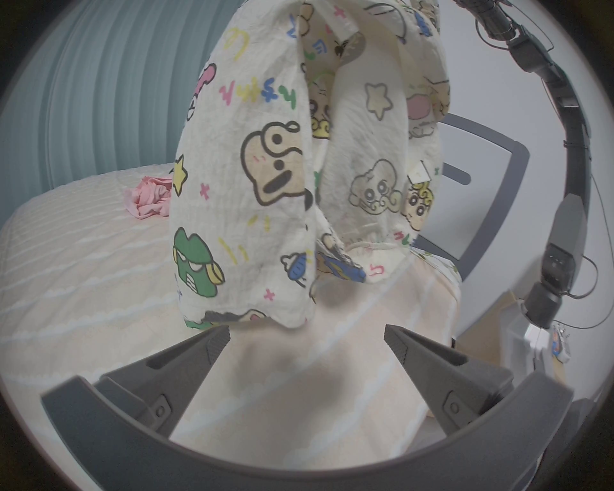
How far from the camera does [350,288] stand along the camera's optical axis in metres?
0.280

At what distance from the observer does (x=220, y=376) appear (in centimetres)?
13.1

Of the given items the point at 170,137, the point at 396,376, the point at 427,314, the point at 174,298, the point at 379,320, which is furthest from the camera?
the point at 170,137

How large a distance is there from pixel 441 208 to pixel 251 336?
2.007 ft

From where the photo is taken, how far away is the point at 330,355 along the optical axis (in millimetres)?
178

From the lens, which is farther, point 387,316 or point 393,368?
point 387,316

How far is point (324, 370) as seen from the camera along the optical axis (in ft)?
0.528

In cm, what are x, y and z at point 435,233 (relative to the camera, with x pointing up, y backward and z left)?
(4.0, -46.4, -42.8)

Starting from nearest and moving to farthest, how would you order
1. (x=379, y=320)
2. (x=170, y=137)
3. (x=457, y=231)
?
(x=379, y=320), (x=457, y=231), (x=170, y=137)

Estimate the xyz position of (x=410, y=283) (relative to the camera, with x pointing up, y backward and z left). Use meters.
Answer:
(-0.086, -0.333, -0.236)

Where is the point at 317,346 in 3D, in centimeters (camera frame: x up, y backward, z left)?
(-12.4, -18.5, -1.3)

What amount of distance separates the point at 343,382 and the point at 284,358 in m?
0.073

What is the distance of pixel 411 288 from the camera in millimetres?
318

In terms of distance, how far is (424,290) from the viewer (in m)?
0.321

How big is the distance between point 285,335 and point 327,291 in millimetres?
102

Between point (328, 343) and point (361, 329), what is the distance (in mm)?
58

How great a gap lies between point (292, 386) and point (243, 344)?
7.2 cm

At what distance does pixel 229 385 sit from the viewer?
0.126 m

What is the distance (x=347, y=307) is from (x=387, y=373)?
0.366ft

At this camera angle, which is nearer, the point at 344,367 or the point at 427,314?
the point at 344,367

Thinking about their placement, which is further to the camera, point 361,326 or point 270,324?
point 361,326

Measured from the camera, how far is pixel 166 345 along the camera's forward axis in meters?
0.134

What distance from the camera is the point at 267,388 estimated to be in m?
0.134
